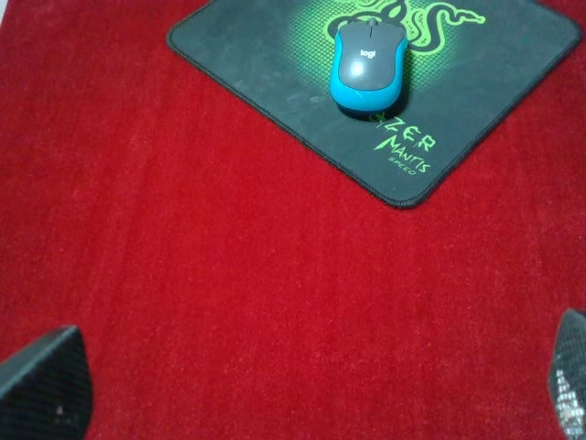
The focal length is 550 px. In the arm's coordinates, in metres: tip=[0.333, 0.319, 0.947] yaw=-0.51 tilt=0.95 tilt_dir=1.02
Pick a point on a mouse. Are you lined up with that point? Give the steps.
Mouse: pixel (367, 66)
Where the gripper would land if it went straight down: below the picture
Gap right in the picture ≈ 0.061 m
Gap up in the picture ≈ 0.277 m
Picture right, in the arm's axes = (cos(yaw), sin(yaw)) = (cos(-0.51), sin(-0.51)) = (0.873, -0.488)
Picture up, in the arm's axes = (-sin(yaw), cos(yaw)) = (0.488, 0.873)
Move = gap right * picture right + gap up * picture up = 0.061 * (0.873, -0.488) + 0.277 * (0.488, 0.873) = (0.188, 0.212) m
Target = tip + move = (0.333, 0.319) + (0.188, 0.212) = (0.521, 0.531) m
Length of the move = sqrt(0.188^2 + 0.212^2) = 0.283 m
Lined up (within 0.02 m)? 0.283 >= 0.02, so no
